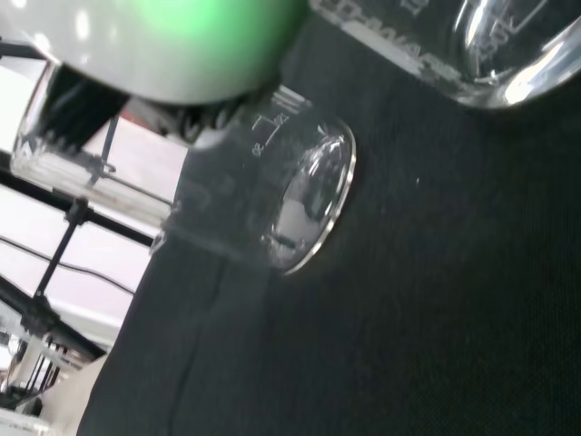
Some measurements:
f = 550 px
Operator: Tell me how far into the scene pixel (516, 229) sits, measured from the camera. Answer in a sentence.
Robot: In this image, the depth of pixel (516, 229) is roughly 10.8 cm.
Operator: Please tell me the depth of pixel (92, 327) as seen from the camera. Answer in a sentence.
Robot: Seen from the camera, pixel (92, 327) lies at a depth of 181.2 cm.
Operator: Tell me how far into the scene pixel (490, 190) sits, measured from the camera. Answer in a sentence.
Robot: The image puts pixel (490, 190) at a depth of 11.9 cm.
Operator: camera to pixel (201, 368) distance pls
Answer in a sentence.
Robot: Looking through the camera, pixel (201, 368) is about 24.2 cm away.
Operator: Which one is closer up, pixel (518, 109) or pixel (287, 249)? Answer in a sentence.
Robot: In the comparison between pixel (518, 109) and pixel (287, 249), the closer to the camera is pixel (518, 109).
Operator: If I'm looking through this camera, how far away is pixel (528, 82)? Answer in a sentence.
Robot: Pixel (528, 82) has a depth from the camera of 11.9 cm.
